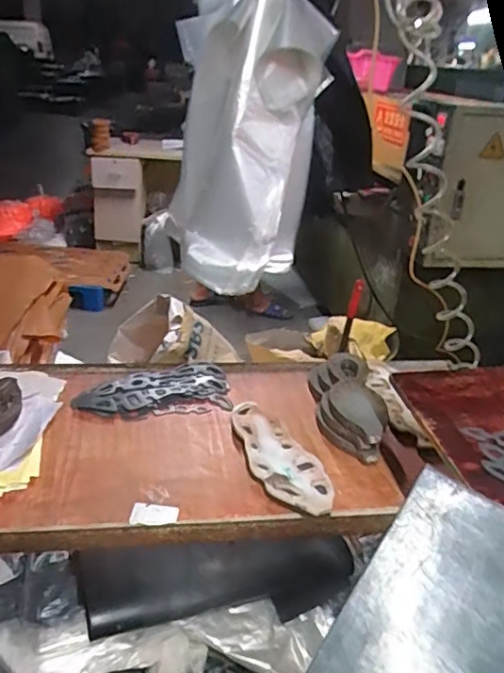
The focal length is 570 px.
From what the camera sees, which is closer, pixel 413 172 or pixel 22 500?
pixel 22 500

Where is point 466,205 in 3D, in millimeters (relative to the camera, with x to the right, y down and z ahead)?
(669, -410, 1808)

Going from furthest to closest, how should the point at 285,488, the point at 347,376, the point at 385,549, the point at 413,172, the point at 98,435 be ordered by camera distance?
the point at 413,172, the point at 347,376, the point at 98,435, the point at 285,488, the point at 385,549

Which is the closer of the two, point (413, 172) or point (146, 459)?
point (146, 459)

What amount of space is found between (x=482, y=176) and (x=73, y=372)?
1.333 m

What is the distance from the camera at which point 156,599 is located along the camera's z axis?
1144 millimetres

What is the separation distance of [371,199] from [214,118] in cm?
124.8

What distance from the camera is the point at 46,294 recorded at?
227.0 cm

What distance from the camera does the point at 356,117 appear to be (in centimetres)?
116.4

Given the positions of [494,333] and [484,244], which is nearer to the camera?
[484,244]

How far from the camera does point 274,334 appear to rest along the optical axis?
2.566 m

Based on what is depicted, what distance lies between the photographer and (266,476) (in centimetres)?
96.4

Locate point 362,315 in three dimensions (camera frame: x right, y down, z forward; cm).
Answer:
(49.2, -9.5, 258.0)

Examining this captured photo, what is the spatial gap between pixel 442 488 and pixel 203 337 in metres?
1.701

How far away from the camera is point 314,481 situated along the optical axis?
96.1cm

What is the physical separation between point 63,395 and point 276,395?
0.454 meters

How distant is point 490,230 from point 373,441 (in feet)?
3.632

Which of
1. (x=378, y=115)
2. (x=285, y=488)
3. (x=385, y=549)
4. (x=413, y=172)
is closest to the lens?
(x=385, y=549)

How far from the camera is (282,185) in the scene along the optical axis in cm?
91.6

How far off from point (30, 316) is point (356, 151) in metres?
1.427

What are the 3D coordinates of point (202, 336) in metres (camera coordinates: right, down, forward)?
(-0.186, 0.002, 2.116)

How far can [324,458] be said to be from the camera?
1.038 meters

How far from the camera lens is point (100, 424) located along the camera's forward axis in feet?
3.629
